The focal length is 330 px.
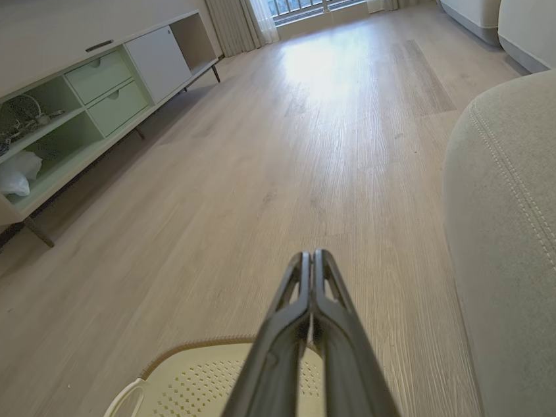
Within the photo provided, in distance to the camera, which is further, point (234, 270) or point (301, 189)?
point (301, 189)

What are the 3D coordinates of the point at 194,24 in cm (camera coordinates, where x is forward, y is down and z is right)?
(229.9, -126.8, -57.3)

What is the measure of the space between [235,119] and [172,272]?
107.4 centimetres

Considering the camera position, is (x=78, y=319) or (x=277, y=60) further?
(x=277, y=60)

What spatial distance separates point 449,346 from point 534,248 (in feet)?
1.176

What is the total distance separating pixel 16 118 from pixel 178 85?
2.888ft

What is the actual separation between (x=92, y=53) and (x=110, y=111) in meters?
0.241

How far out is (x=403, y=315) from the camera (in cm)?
57.6

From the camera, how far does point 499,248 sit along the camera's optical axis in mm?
257

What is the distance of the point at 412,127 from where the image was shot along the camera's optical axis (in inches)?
43.58

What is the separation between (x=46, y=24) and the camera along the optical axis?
1.644 m

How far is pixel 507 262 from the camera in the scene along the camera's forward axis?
0.792 feet

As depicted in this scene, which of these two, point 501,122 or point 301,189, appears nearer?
point 501,122

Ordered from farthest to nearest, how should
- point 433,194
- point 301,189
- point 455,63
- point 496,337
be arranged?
point 455,63
point 301,189
point 433,194
point 496,337

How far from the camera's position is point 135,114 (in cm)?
167.0

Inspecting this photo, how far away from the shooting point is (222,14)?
320.1 cm

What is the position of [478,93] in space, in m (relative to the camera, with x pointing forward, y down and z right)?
(1.144, -0.429, 0.741)

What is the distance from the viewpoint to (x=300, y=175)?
109.3 centimetres

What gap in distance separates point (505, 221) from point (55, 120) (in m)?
1.539

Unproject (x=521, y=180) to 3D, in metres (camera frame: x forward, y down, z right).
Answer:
(0.264, -0.024, 0.211)

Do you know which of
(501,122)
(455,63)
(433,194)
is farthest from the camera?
(455,63)

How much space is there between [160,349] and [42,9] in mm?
1788

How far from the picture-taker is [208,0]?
314.4cm
